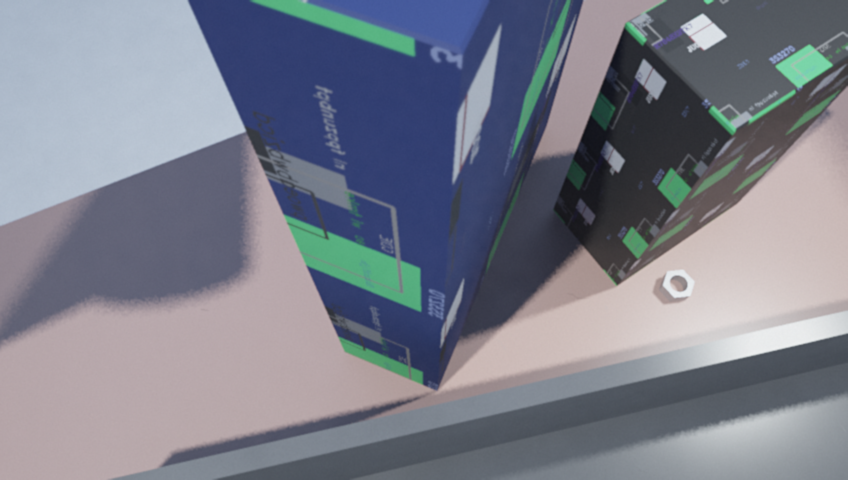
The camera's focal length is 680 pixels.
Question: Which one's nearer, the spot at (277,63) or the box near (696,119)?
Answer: The spot at (277,63)

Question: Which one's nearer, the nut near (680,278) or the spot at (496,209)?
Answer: The spot at (496,209)

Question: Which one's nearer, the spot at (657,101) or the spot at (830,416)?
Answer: The spot at (657,101)

